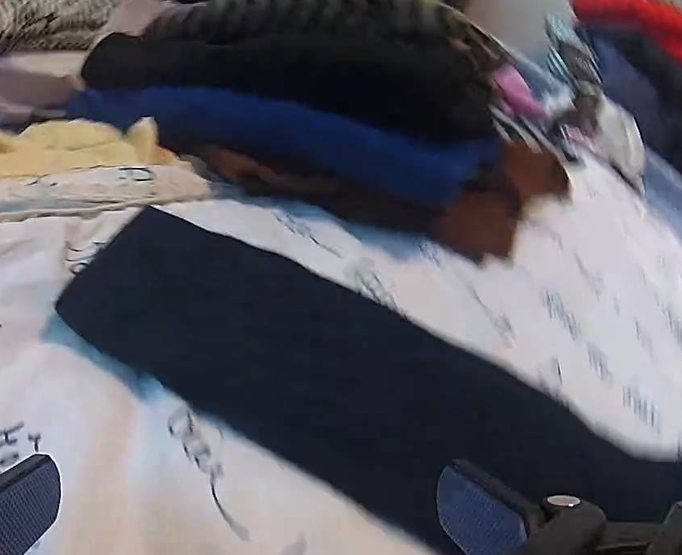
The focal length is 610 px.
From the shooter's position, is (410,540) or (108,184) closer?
(410,540)

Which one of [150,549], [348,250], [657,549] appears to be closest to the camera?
[657,549]

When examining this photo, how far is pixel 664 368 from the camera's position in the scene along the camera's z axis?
1.440ft

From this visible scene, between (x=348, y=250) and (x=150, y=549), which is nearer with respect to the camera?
(x=150, y=549)

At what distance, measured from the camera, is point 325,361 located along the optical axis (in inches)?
10.60

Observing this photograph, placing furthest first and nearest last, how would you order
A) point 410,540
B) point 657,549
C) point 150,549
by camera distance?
point 410,540, point 150,549, point 657,549

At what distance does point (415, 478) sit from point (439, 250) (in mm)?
185

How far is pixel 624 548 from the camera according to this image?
0.08 m

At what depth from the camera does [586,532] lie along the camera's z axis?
0.277 ft

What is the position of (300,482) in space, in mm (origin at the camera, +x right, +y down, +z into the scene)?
(-15, 81, 230)

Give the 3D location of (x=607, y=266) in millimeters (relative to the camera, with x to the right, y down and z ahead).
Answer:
(244, -13, 515)

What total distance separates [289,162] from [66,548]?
0.26 m

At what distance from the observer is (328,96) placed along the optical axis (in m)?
0.37

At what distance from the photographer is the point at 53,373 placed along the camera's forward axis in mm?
222

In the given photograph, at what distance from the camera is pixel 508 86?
35.64 inches

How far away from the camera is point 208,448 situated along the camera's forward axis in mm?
225

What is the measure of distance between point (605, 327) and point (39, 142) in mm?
417

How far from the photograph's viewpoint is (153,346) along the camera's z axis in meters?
0.24

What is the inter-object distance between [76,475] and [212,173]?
0.726 feet

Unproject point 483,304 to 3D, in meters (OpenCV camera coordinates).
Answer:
(0.091, 0.016, 0.379)

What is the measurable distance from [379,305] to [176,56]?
0.763 feet

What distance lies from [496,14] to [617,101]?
3.906 feet
